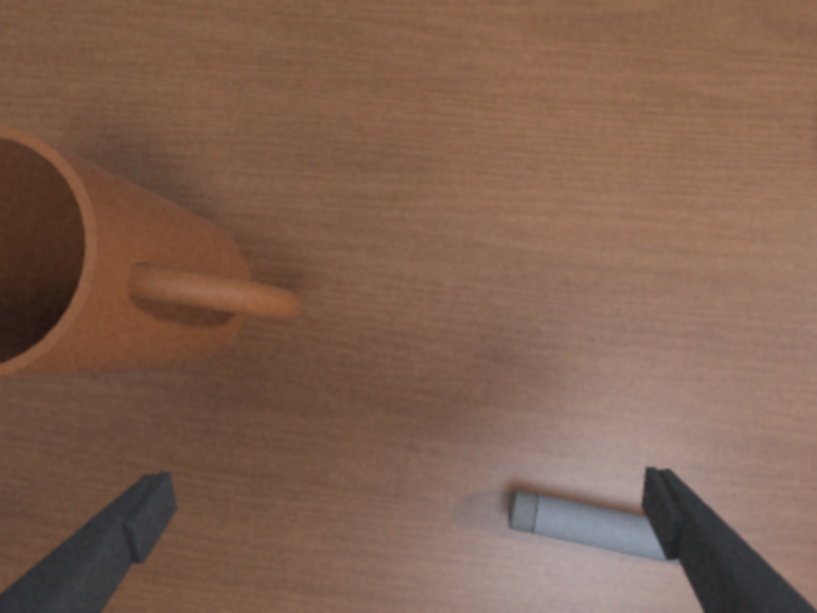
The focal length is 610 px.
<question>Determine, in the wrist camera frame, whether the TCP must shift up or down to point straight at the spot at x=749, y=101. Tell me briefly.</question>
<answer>The answer is up.</answer>
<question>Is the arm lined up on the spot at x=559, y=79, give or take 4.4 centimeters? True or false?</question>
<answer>false</answer>
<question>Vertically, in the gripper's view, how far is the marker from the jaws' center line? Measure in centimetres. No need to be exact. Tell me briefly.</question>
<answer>Jog 7 centimeters down.</answer>
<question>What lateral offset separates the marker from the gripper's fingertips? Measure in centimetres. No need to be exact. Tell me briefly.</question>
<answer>Best guess: 6 centimeters to the right.</answer>
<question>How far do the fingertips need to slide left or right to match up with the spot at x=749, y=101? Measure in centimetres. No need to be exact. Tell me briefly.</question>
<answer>Looks like 13 centimeters to the right.</answer>
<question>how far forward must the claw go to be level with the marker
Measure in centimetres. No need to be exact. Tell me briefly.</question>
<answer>Roughly 7 centimeters.</answer>
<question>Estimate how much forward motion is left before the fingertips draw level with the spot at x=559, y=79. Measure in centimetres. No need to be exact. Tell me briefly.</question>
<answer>Something like 15 centimeters.</answer>
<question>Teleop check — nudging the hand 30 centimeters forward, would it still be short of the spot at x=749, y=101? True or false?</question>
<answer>false</answer>
